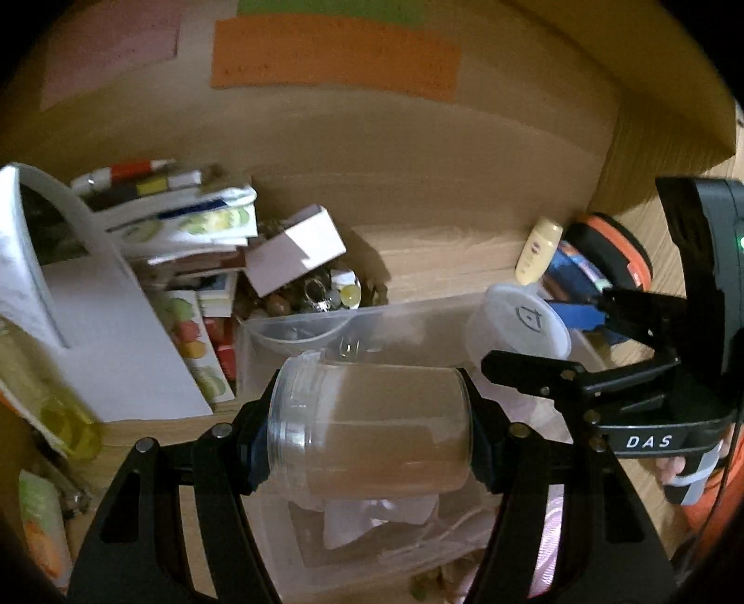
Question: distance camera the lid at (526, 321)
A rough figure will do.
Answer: Close to 15 cm.

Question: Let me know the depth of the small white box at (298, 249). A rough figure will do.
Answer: The depth is 19 cm.

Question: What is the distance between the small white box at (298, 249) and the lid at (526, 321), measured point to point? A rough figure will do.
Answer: About 15 cm.

